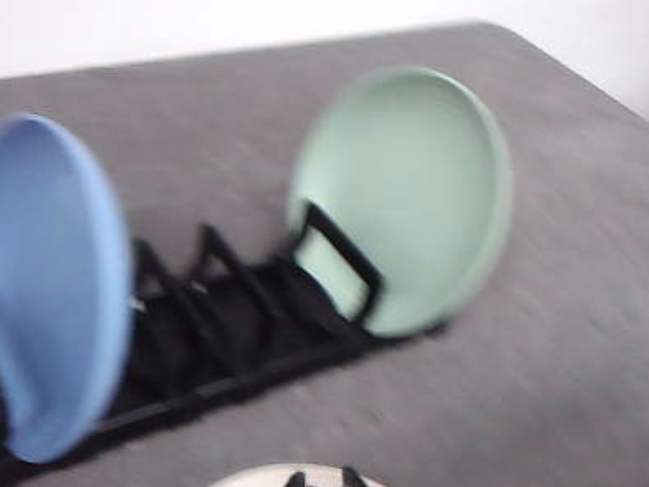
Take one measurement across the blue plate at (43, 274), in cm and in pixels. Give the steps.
Physical size: about 19.4 cm
Opposite edges: (43, 118), (43, 461)
Apparent size = 461 - 118 = 343 px
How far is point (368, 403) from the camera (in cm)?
56.5
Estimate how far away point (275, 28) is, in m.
0.950
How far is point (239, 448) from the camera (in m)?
0.515
